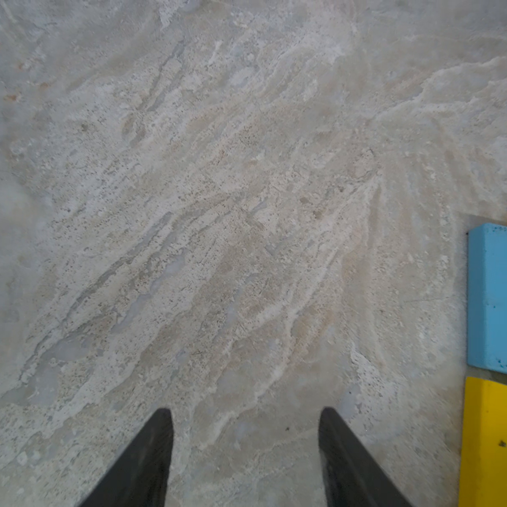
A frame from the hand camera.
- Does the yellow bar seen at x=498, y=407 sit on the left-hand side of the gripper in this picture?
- Nope.
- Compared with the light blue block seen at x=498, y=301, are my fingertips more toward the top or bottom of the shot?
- Bottom.
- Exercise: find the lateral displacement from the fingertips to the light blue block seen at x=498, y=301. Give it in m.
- 0.155 meters right.
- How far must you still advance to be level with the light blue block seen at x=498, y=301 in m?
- 0.082 meters.
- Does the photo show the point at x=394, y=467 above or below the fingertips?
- Below.
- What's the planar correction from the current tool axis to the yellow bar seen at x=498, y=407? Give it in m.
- 0.143 meters right / 0.055 meters down.
